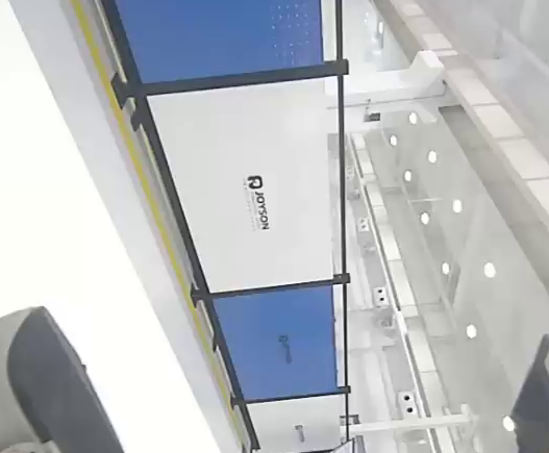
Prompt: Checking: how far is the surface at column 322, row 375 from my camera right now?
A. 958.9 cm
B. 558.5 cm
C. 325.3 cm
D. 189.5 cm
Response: C

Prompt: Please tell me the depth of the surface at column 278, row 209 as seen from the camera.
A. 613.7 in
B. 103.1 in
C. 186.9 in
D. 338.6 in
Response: B

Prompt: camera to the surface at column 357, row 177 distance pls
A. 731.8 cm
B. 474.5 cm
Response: A

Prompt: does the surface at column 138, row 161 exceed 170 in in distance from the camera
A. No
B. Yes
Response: A

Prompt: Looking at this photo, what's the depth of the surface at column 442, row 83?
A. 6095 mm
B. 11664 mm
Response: A

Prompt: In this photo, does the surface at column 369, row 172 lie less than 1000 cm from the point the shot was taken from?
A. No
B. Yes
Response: B

